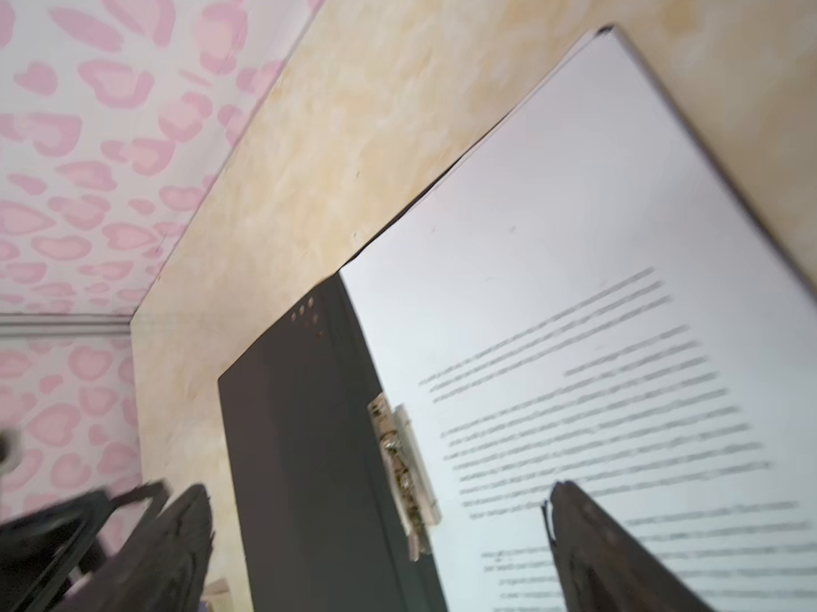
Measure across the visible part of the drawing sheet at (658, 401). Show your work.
Actual size ≈ 22.4 cm
Opposite edges: (439, 570), (806, 289)
Size in the image = √((806 - 439)² + (570 - 289)²) = 462 px
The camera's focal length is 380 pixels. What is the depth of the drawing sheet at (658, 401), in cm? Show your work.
Depth = focal length × actual size / size in the image = 380 × 22.4 / 462 = 18.4 cm
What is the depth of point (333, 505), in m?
0.311
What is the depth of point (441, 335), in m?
0.241
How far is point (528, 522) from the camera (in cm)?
19.9
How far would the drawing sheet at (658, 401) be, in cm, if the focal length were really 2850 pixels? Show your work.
Depth = focal length × actual size / size in the image = 2850 × 22.4 / 462 = 138.2 cm
